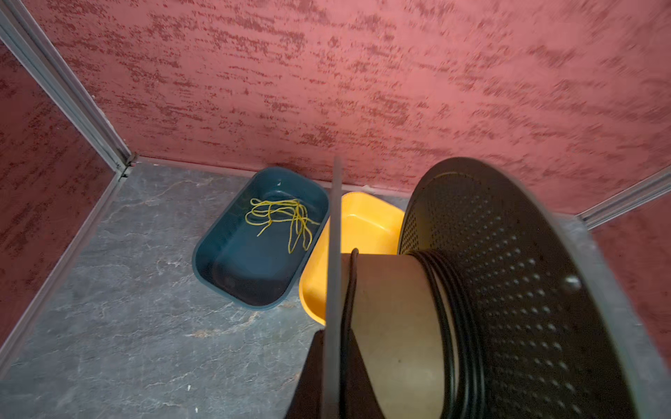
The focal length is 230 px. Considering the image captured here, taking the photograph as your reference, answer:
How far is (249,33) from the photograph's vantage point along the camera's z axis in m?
0.33

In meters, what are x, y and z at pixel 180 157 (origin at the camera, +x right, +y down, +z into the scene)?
(-0.350, -0.109, 0.543)

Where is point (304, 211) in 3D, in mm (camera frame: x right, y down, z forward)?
(-59, 8, 496)

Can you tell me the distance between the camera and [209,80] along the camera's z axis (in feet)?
1.28

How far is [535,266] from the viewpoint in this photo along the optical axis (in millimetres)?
82

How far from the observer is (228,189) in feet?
1.68

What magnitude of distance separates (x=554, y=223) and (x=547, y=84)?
432mm

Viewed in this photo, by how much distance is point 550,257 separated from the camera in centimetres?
7.7

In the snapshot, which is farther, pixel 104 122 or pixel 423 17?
pixel 104 122

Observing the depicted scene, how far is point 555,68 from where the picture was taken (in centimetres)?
35.0

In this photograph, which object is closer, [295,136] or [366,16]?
[366,16]

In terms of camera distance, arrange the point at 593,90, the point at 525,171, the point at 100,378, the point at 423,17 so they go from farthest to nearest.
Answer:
the point at 525,171 → the point at 593,90 → the point at 100,378 → the point at 423,17

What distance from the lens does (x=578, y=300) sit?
6.7 cm

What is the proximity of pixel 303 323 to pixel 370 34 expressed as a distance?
427mm

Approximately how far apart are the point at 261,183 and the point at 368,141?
0.23 meters

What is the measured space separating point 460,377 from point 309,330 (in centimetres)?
33.7

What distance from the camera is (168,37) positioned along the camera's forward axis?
13.44 inches

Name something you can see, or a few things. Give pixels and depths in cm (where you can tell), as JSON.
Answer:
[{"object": "black cable", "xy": [461, 326]}, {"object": "blue bin", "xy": [203, 246], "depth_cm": 38.2}, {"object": "perforated flange", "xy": [509, 271], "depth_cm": 9.3}]
